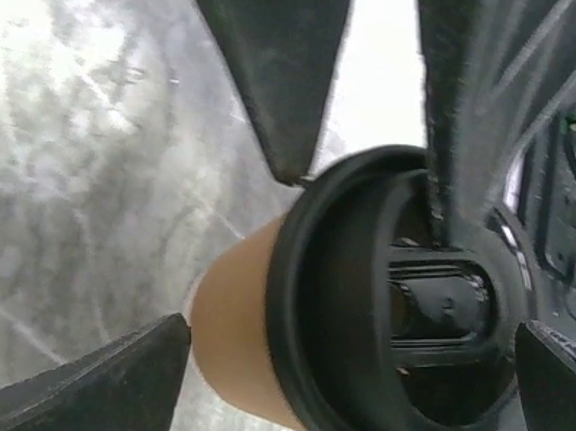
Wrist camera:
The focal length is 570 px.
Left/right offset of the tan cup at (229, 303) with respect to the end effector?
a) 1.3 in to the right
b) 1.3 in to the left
b
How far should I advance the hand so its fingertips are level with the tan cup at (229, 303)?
0.4 in
